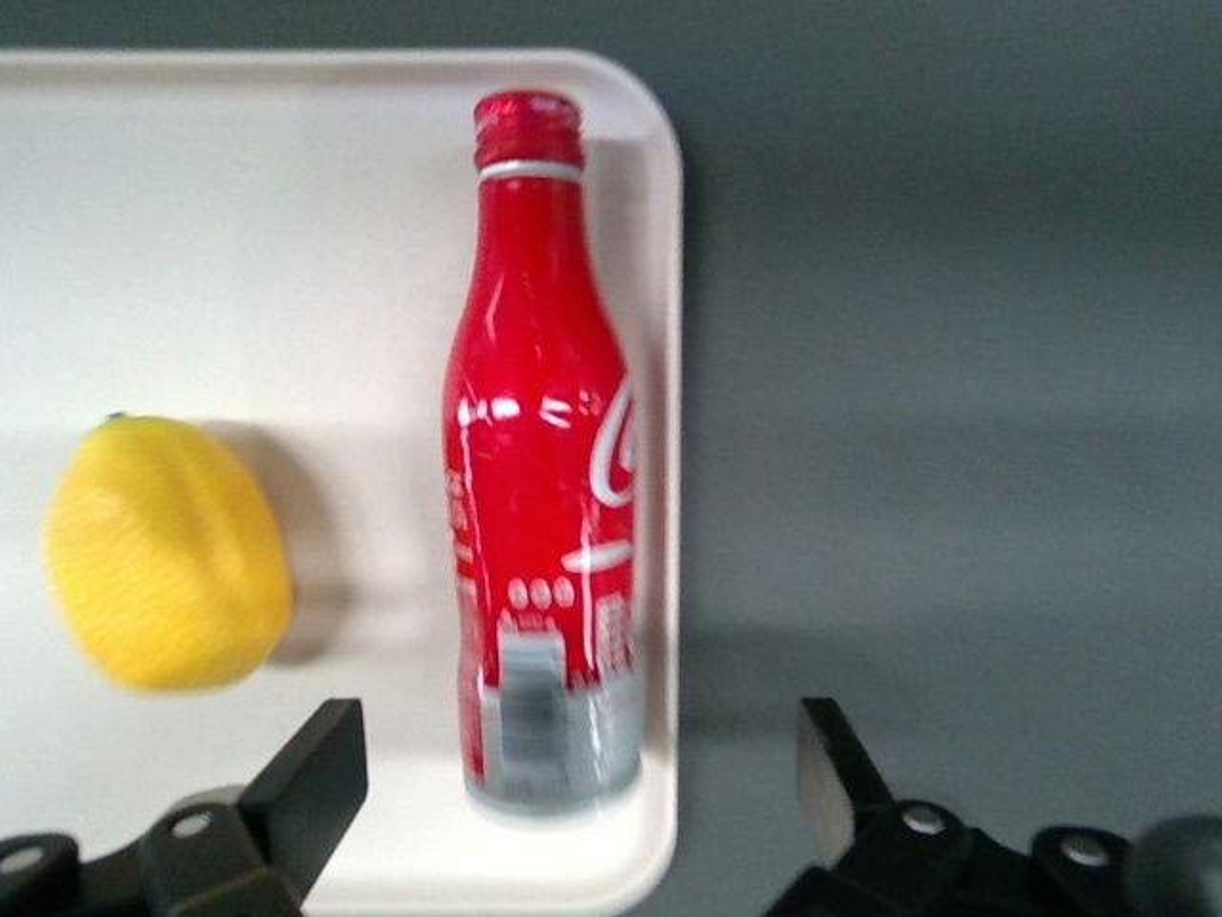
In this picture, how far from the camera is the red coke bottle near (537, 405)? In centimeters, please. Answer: Estimated at 18.1 centimetres.
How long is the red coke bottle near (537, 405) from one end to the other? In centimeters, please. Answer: 18.4 centimetres, roughly.
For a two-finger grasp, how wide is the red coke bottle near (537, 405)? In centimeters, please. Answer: My estimate is 4.8 centimetres.
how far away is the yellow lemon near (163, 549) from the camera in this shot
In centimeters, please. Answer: That's 18.9 centimetres.
